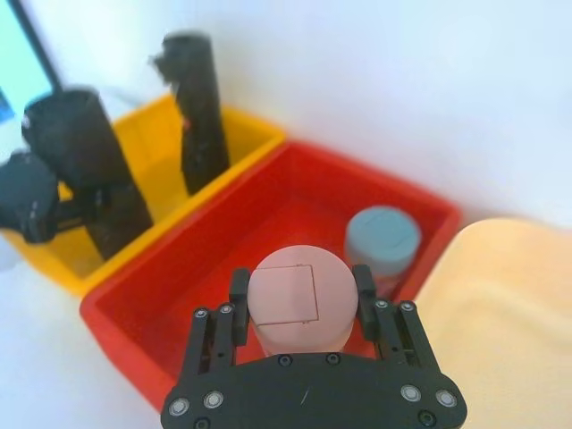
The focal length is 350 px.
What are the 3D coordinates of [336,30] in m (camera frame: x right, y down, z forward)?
(0.039, -0.148, 0.281)

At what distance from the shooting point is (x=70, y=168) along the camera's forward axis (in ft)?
0.801

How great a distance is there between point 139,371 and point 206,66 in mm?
243

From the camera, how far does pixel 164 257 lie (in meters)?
0.270

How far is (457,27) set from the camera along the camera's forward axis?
0.228 meters

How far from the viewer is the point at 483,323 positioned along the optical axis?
0.281 meters

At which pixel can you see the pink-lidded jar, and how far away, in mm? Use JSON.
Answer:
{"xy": [295, 315], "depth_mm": 152}

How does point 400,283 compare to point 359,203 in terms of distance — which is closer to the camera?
point 400,283

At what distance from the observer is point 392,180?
1.014 feet

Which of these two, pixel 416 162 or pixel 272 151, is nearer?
pixel 416 162

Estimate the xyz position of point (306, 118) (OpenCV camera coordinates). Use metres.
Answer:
(0.019, -0.097, 0.355)

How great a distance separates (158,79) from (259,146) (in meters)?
0.201

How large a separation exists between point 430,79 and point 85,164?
25.8 cm

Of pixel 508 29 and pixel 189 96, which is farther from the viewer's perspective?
pixel 189 96

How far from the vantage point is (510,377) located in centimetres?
25.5

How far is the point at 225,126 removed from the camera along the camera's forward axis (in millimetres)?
394

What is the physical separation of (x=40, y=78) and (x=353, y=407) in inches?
34.62

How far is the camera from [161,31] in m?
0.414
